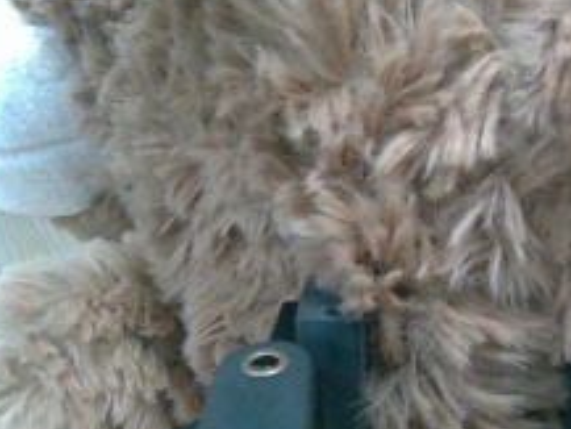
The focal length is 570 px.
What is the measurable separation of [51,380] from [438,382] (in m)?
0.080

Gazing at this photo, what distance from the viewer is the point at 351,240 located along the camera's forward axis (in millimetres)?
78

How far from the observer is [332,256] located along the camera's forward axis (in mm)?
78

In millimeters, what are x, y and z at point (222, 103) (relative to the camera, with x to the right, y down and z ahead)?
(-9, -17, 95)

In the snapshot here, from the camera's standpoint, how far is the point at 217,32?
0.094m

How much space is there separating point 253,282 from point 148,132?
0.040m

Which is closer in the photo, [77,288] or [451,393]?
[451,393]

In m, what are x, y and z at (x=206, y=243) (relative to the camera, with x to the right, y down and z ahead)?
(-0.013, 0.005, 0.105)

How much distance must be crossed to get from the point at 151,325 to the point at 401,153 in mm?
74

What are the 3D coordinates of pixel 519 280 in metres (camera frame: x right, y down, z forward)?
(0.031, 0.009, 0.071)

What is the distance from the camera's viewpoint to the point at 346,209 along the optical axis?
79 mm

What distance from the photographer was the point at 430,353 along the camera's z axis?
0.245 ft

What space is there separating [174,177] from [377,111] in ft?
0.155

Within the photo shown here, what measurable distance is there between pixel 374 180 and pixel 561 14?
0.032m

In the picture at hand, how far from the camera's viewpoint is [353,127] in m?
0.078

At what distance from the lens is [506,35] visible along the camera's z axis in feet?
0.231

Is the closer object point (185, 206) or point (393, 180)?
point (393, 180)

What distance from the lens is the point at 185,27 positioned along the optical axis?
0.333 ft

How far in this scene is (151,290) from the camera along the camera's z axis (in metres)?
0.130
